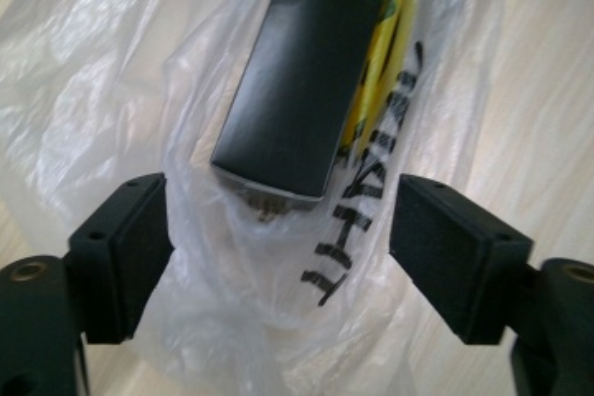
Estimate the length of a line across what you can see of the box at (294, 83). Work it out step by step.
Actual size ≈ 4.8 cm
Endpoints: (245, 68), (350, 102)
Size in pixels = sqrt((350 - 245)^2 + (102 - 68)^2) = 110 px
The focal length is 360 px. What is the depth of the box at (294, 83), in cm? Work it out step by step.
Distance from the camera = focal length * actual size / size in pixels = 360 * 4.8 / 110 = 15.7 cm
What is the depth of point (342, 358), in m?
0.181
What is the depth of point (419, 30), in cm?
16.4
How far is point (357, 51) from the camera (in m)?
0.157
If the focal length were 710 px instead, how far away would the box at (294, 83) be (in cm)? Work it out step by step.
Distance from the camera = focal length * actual size / size in pixels = 710 * 4.8 / 110 = 31.0 cm
